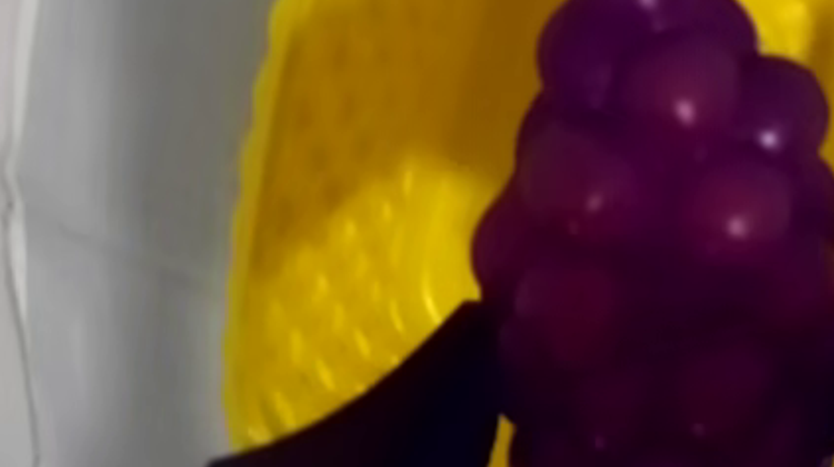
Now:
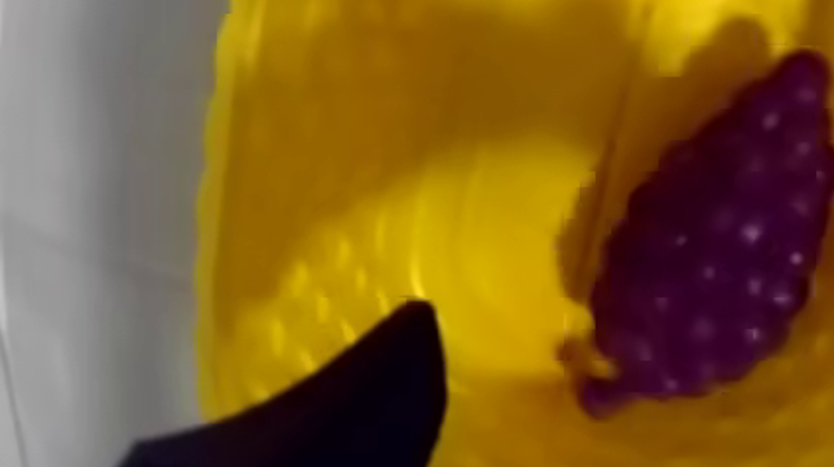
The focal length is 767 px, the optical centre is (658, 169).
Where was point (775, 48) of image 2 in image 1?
hidden
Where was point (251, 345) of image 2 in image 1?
[274, 352]
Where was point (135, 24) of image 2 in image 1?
[169, 37]
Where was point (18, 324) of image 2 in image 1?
[42, 311]
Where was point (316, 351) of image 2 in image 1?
[332, 358]
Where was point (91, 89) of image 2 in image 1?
[124, 95]
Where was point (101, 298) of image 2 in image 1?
[125, 292]
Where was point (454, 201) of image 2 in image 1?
[467, 223]
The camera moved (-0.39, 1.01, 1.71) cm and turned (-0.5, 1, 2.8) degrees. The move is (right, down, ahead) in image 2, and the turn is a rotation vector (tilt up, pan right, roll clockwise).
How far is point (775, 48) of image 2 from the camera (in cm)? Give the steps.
Match in image 1: hidden, so can't triangulate
Depth by eye ≈ 25.7 cm
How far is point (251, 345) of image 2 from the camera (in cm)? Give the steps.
Match in image 1: (274, 352)
Lens distortion: too large to triangulate
Depth by eye ≈ 17.9 cm
